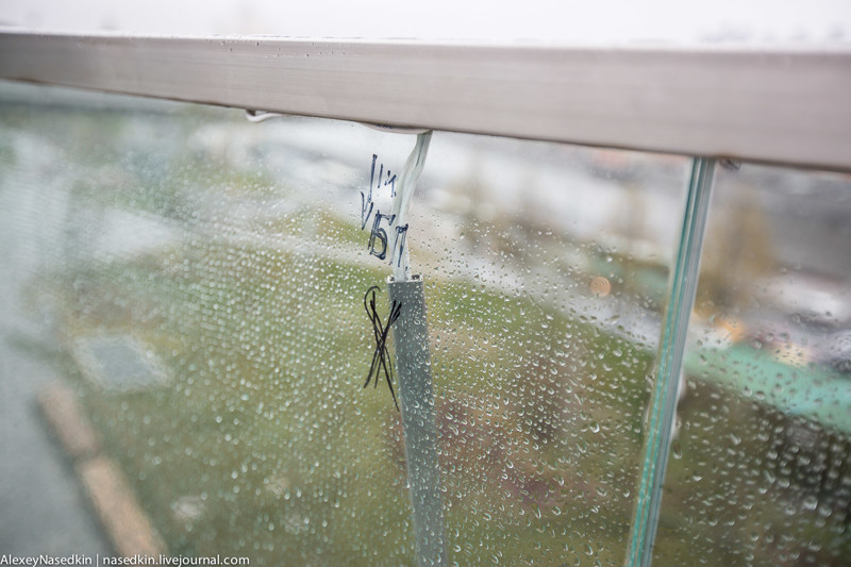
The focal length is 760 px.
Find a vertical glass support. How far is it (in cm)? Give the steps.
Position in the image: (418, 418)
Edge pixels: (407, 280), (431, 565)
Size in the image = √((431 - 407)² + (565 - 280)²) = 286 px
Physical size ≈ 25.0 cm
Depth = focal length · physical size / size in the image = 760 · 25.0 / 286 = 66.4 cm
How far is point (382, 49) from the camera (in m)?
0.567
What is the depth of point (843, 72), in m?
0.410
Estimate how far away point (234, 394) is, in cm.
82.6
